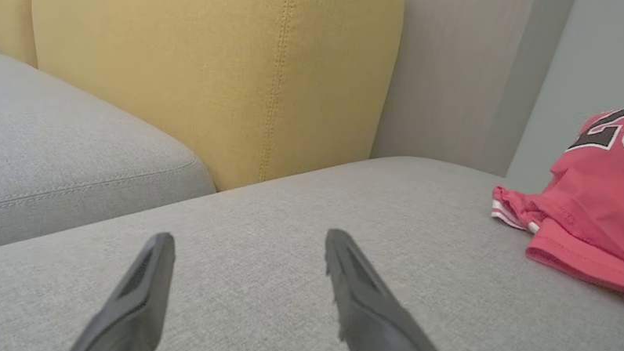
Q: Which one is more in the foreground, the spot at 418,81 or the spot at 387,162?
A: The spot at 387,162
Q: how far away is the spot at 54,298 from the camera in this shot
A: ~176 millimeters
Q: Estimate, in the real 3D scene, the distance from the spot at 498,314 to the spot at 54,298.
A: ~250 millimeters
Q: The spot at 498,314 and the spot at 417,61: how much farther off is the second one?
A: ~481 millimeters
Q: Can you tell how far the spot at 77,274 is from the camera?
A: ~198 millimeters
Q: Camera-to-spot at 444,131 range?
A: ~708 millimeters
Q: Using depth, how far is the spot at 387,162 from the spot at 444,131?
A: ~179 millimeters
